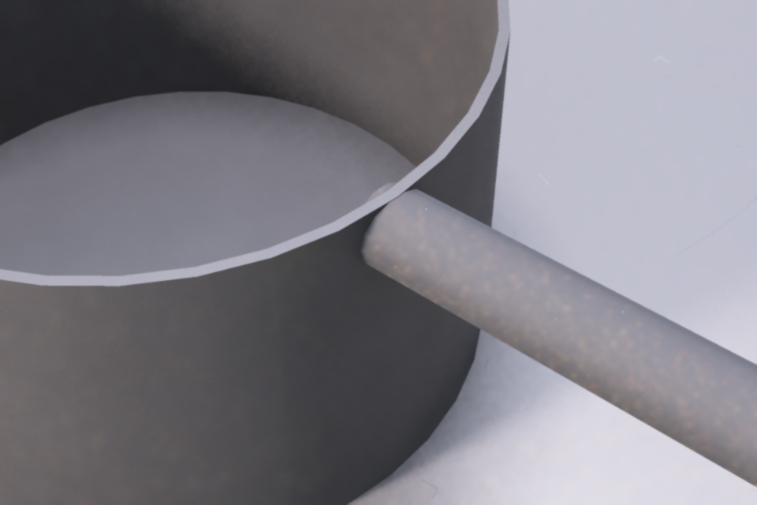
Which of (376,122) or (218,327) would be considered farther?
(376,122)

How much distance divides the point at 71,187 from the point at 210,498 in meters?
0.154

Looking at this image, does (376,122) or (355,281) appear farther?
(376,122)

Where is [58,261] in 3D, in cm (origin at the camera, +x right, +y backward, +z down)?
(-10.3, -52.1, 0.3)

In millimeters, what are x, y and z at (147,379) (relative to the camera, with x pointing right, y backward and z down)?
(-55, -390, 30)

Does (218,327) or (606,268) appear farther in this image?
(606,268)

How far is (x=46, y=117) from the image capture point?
1.856 ft

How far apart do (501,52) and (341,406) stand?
0.101m

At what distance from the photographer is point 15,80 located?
54.8 cm

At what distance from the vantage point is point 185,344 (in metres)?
0.383

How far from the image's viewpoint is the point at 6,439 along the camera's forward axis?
41.7 cm

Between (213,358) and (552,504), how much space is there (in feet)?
0.404

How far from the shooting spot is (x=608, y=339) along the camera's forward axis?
33.7 cm

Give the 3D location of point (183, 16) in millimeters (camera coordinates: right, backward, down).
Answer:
(-67, -554, -80)

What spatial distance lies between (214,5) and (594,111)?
0.138m

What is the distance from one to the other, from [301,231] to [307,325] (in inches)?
5.44

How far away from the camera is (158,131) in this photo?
0.563 m

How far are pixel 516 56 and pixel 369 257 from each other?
229 mm

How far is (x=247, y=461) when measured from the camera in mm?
424

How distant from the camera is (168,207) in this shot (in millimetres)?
538

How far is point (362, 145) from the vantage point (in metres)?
0.557
